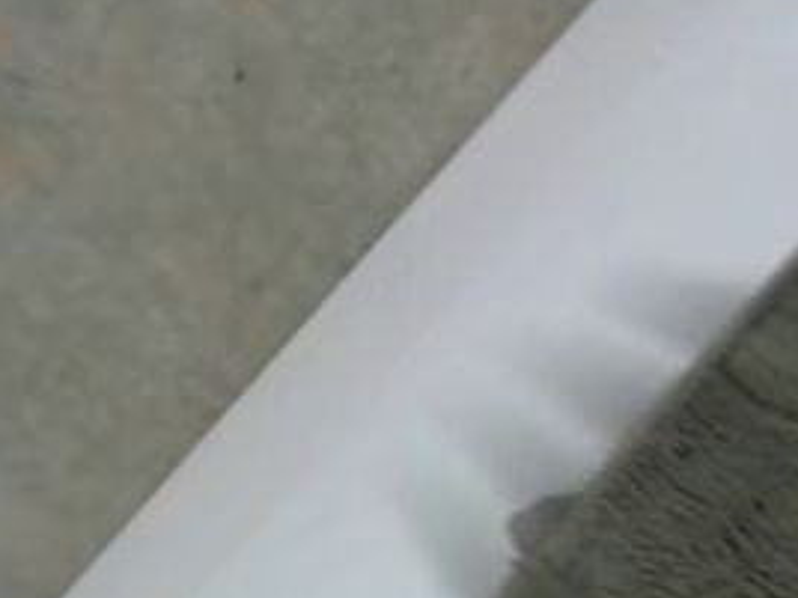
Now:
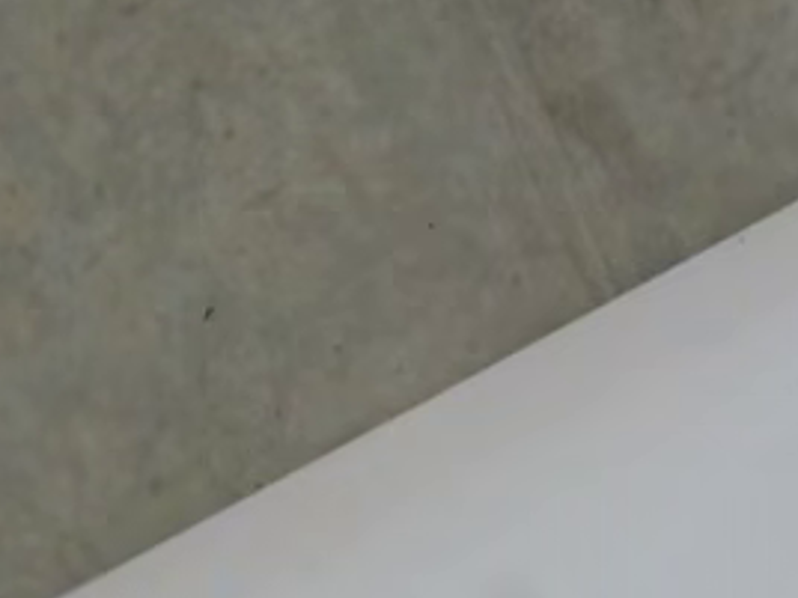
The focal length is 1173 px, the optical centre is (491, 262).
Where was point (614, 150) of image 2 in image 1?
out of view
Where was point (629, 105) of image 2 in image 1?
out of view
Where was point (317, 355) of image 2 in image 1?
[375, 83]
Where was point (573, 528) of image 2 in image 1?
[780, 87]
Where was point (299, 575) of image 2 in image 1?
[464, 290]
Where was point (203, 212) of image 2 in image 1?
out of view
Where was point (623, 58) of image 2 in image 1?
out of view
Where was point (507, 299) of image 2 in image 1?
out of view
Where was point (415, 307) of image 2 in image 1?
out of view
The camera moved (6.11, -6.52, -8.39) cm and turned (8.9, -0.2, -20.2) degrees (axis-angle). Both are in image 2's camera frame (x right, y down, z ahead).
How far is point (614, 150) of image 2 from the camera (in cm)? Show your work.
Same point in image 1: out of view, so can't triangulate
Depth by eye ≈ 68.5 cm
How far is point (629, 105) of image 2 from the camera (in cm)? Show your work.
Same point in image 1: out of view, so can't triangulate
Depth by eye ≈ 68.5 cm
